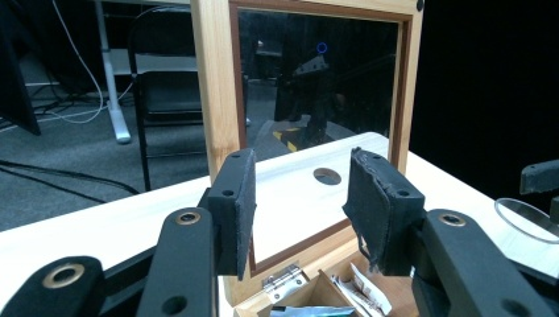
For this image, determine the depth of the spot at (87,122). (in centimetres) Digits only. 165.5
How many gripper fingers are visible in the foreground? Two
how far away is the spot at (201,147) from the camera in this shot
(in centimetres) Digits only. 164.2
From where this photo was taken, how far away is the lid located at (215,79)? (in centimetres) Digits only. 16.3
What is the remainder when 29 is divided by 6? Five
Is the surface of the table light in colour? Yes
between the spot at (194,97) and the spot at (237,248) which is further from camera spot at (194,97)
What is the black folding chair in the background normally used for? Sitting on
